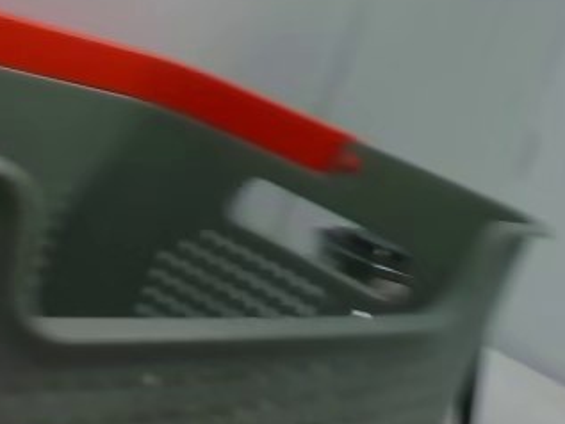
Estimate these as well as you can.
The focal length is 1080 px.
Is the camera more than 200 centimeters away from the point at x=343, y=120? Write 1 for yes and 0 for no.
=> 0
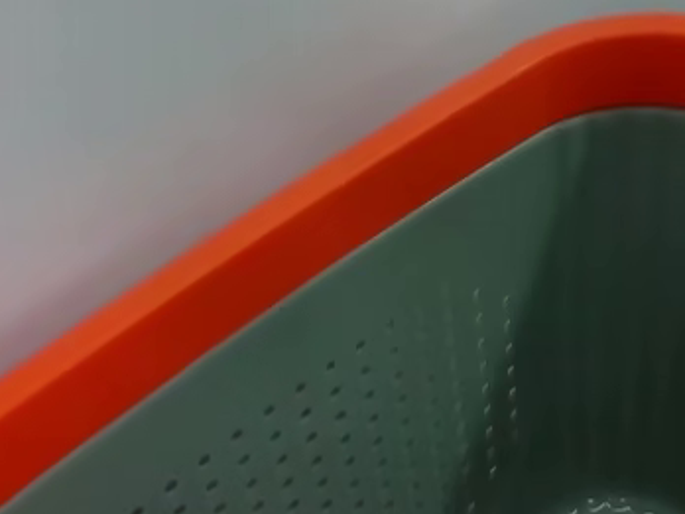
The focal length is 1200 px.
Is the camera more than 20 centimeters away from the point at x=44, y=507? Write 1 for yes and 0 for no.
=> 1
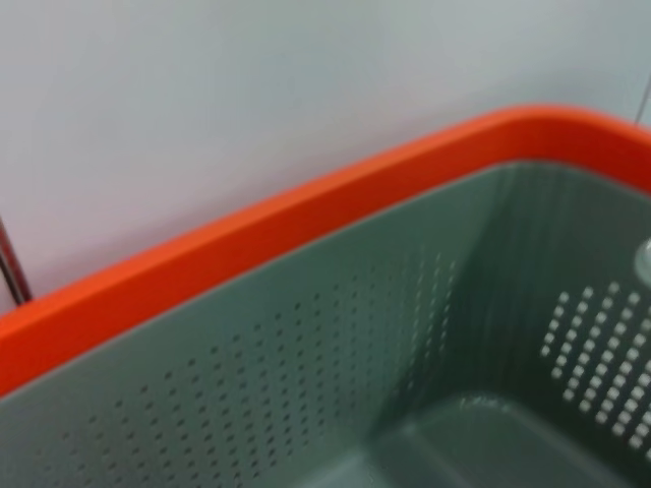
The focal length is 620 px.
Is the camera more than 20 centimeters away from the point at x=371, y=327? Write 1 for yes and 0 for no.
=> 1
